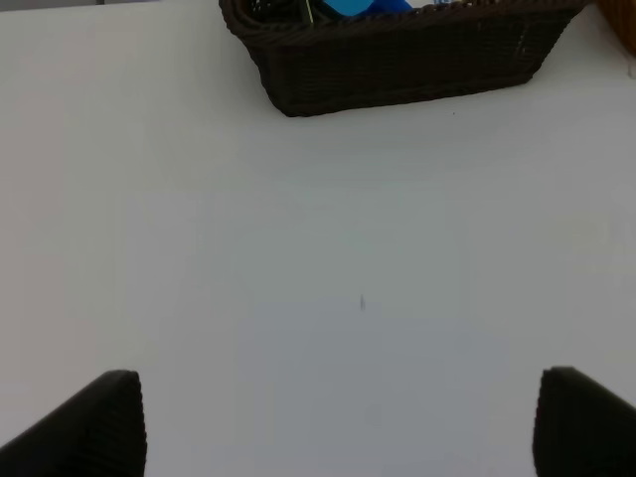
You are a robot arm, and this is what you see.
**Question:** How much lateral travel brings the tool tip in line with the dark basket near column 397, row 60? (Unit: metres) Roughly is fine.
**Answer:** right 0.06 m

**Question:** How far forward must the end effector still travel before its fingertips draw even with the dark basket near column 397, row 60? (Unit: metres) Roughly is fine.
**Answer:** ~0.40 m

